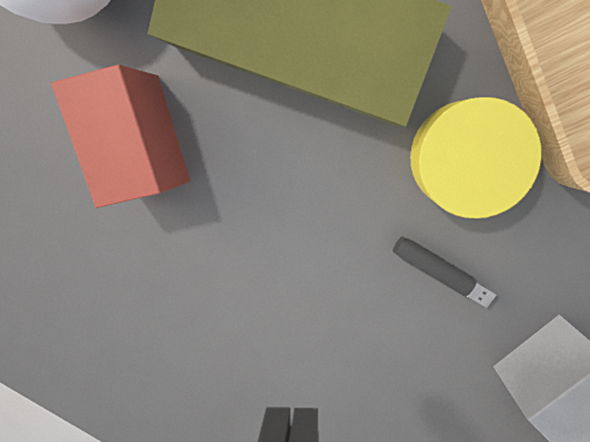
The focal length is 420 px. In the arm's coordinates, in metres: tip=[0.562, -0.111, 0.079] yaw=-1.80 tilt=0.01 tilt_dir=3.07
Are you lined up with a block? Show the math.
Block: pixel (121, 133)
Going straight down, the gripper lands at: (316, 266)
Offset right in the image ≈ -0.074 m
Offset up in the image ≈ 0.066 m
Image right, in the arm's axes = (cos(yaw), sin(yaw)) = (cos(-1.80), sin(-1.80)) = (-0.227, -0.974)
Image up, in the arm's axes = (-sin(yaw), cos(yaw)) = (0.974, -0.227)
Move = offset right × image right + offset up × image up = -0.074 × (-0.227, -0.974) + 0.066 × (0.974, -0.227) = (0.081, 0.057) m
Goal = tip + move = (0.562, -0.111) + (0.081, 0.057) = (0.643, -0.054) m
Length of the move = √(0.081² + 0.057²) = 0.099 m
Lined up (within 0.02 m)? 0.099 ≥ 0.02, so no
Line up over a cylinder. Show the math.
Cylinder: pixel (476, 156)
Going straight down, the gripper lands at: (316, 266)
Offset right in the image ≈ 0.068 m
Offset up in the image ≈ 0.057 m
Image right, in the arm's axes = (cos(yaw), sin(yaw)) = (cos(-1.80), sin(-1.80)) = (-0.227, -0.974)
Image up, in the arm's axes = (-sin(yaw), cos(yaw)) = (0.974, -0.227)
Move = offset right × image right + offset up × image up = 0.068 × (-0.227, -0.974) + 0.057 × (0.974, -0.227) = (0.040, -0.079) m
Goal = tip + move = (0.562, -0.111) + (0.040, -0.079) = (0.602, -0.190) m
Length of the move = √(0.040² + (-0.079)²) = 0.089 m
Lined up to begin with (within 0.02 m)? 0.089 ≥ 0.02, so no
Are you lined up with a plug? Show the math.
Plug: pixel (443, 270)
Going straight down, the gripper lands at: (316, 266)
Offset right in the image ≈ 0.061 m
Offset up in the image ≈ 0.002 m
Image right, in the arm's axes = (cos(yaw), sin(yaw)) = (cos(-1.80), sin(-1.80)) = (-0.227, -0.974)
Image up, in the arm's axes = (-sin(yaw), cos(yaw)) = (0.974, -0.227)
Move = offset right × image right + offset up × image up = 0.061 × (-0.227, -0.974) + 0.002 × (0.974, -0.227) = (-0.012, -0.060) m
Goal = tip + move = (0.562, -0.111) + (-0.012, -0.060) = (0.550, -0.171) m
Length of the move = √((-0.012)² + (-0.060)²) = 0.061 m
Lined up (within 0.02 m)? 0.061 ≥ 0.02, so no
